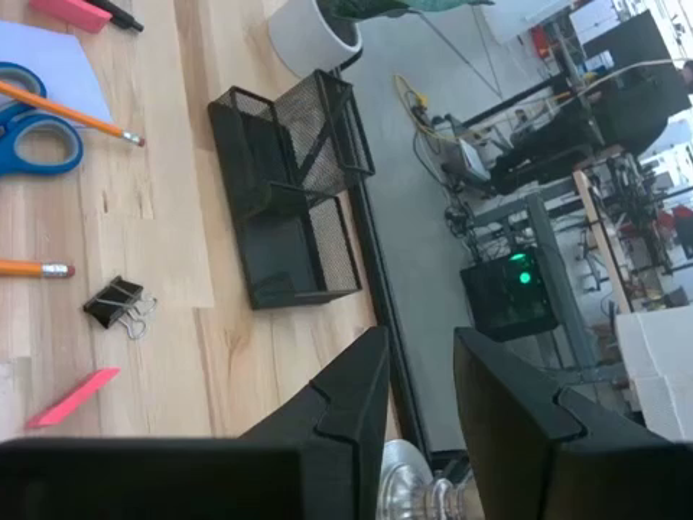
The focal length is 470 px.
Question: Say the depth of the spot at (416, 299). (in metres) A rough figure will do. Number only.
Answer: 2.41

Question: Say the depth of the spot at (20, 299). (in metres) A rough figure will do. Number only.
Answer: 0.29

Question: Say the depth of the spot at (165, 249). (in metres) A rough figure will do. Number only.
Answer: 0.37

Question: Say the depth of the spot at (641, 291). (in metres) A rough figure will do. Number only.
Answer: 2.81

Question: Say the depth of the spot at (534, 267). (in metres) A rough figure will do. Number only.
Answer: 2.73

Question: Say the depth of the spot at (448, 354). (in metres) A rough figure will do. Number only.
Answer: 2.49

